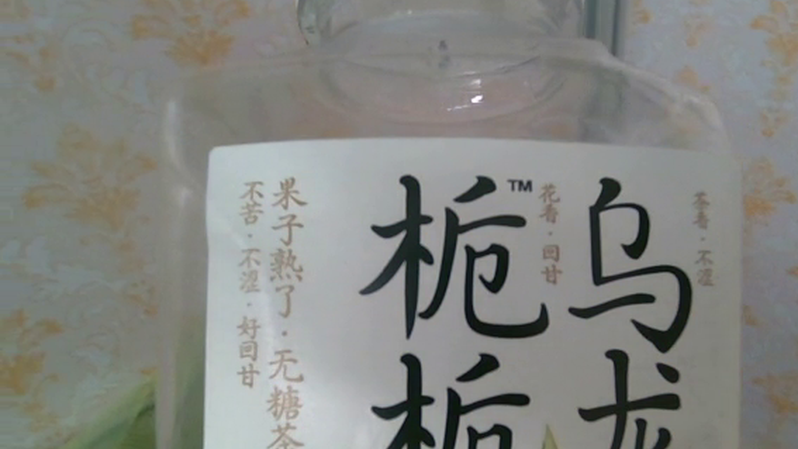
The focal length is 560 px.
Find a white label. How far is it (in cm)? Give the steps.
Position in the image: (473, 339)
Edge pixels: (208, 389), (738, 397)
Apparent span = sqrt((738 - 208)^2 + (397 - 389)^2) = 530 px
Real span: about 5.9 cm
Distance from the camera = focal length * real span / apparent span = 560 * 5.9 / 530 = 6.2 cm
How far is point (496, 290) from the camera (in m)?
0.06
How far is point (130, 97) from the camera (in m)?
0.26
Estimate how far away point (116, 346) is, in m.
0.30
